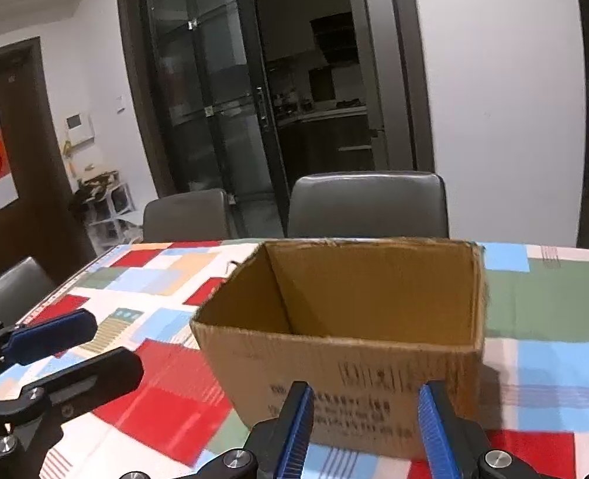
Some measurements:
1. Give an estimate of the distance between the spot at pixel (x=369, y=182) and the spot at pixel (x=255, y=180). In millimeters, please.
about 1198 mm
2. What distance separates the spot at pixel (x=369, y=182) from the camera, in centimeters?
about 76.4 cm
